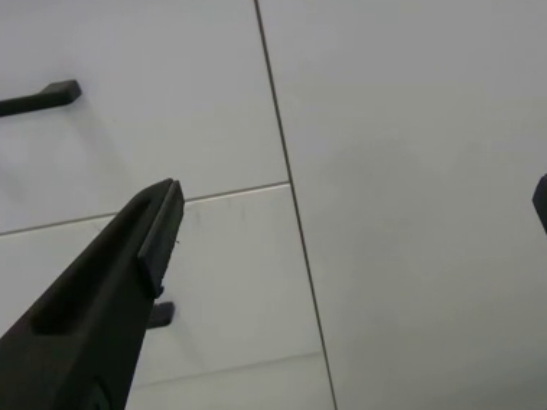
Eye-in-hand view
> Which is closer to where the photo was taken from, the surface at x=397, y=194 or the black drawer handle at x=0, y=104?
It's the black drawer handle at x=0, y=104.
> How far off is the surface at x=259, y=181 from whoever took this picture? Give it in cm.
That's 40.6 centimeters.
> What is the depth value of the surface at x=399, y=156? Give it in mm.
399 millimeters or so.
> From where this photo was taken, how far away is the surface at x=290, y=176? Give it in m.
Roughly 0.410 meters from the viewpoint.
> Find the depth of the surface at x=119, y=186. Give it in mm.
The surface at x=119, y=186 sits about 408 millimeters away.
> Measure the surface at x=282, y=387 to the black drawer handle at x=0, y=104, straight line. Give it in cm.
~39.5 centimeters
